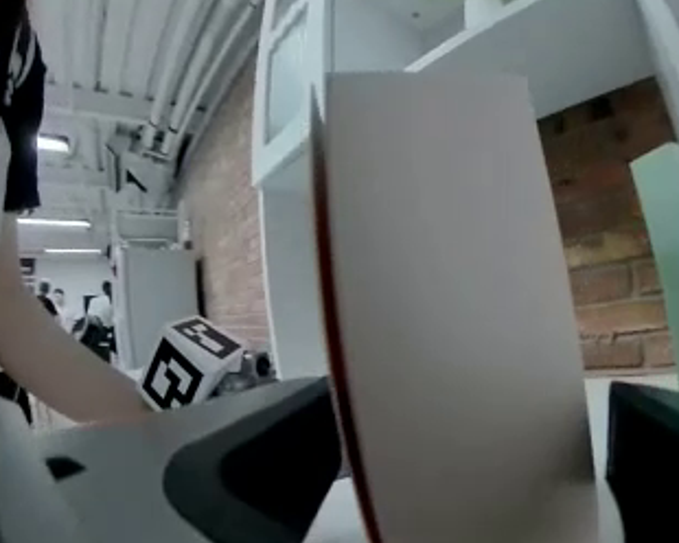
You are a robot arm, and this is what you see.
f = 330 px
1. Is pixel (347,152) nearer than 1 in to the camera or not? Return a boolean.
false
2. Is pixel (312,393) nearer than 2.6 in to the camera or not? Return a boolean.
false
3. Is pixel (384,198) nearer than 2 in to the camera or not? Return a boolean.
false
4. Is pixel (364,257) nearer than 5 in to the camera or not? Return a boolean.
true
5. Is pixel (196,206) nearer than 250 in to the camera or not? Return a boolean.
true
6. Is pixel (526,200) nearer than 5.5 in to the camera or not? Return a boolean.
true
